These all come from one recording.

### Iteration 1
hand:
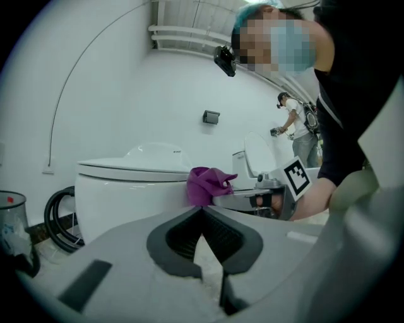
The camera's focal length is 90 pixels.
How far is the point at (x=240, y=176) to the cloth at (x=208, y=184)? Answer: About 0.663 metres
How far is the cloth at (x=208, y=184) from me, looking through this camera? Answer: About 0.165 metres
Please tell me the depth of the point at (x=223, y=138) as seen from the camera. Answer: About 1.085 metres
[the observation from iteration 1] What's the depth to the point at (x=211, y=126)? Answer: About 1.071 metres

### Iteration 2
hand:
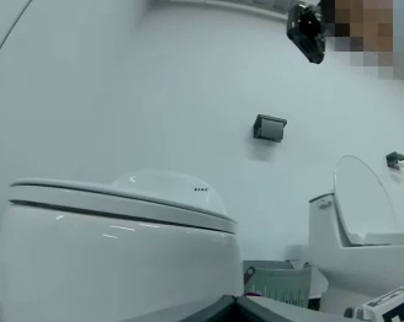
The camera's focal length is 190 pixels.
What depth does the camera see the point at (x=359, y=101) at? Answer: About 1.271 metres
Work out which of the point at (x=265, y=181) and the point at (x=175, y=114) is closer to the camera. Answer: The point at (x=265, y=181)
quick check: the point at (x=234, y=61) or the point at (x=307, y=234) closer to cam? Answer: The point at (x=307, y=234)
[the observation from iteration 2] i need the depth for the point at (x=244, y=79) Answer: About 1.288 metres
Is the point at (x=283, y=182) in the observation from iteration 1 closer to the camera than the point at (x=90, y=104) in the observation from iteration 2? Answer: Yes
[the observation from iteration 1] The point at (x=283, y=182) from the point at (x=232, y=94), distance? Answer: About 1.523 metres
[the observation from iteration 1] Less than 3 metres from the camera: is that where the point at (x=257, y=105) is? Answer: Yes
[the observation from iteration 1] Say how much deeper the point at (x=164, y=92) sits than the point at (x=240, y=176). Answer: About 0.248 metres
